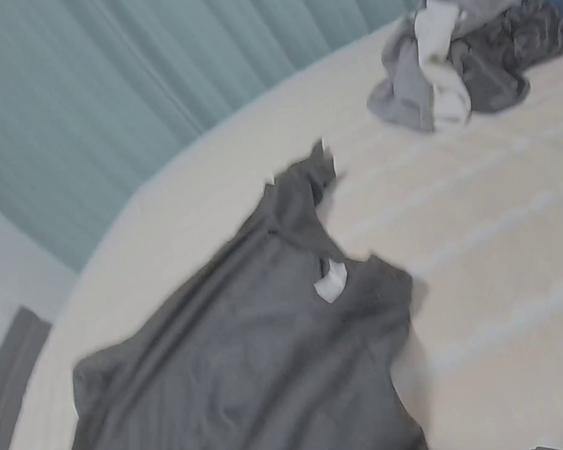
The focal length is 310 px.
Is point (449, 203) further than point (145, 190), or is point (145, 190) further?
point (145, 190)

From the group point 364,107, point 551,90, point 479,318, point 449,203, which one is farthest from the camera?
point 364,107

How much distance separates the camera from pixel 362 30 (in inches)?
55.55

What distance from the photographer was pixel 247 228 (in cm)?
40.7

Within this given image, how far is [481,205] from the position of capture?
220 millimetres

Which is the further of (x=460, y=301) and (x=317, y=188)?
(x=317, y=188)

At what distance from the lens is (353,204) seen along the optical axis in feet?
1.076

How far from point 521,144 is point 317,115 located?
1.439 ft

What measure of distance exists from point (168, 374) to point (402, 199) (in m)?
0.305

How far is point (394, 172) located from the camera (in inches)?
12.78

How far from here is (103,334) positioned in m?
0.570

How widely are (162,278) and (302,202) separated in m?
0.309

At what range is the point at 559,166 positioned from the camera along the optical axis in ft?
0.641

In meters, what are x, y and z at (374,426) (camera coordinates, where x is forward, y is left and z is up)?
(0.149, -0.048, -0.113)

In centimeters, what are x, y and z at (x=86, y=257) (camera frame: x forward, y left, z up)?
(242.7, 155.7, -18.5)

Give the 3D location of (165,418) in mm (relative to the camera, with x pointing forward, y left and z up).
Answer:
(281, 128, -182)

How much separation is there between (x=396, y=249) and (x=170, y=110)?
1.763 metres

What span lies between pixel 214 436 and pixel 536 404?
0.769ft

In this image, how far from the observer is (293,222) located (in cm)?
33.4

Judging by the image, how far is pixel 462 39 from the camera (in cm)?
30.7

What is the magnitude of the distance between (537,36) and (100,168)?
220.3cm

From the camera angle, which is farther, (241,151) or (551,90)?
(241,151)

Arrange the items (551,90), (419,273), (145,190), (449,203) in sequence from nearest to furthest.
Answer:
(419,273)
(449,203)
(551,90)
(145,190)
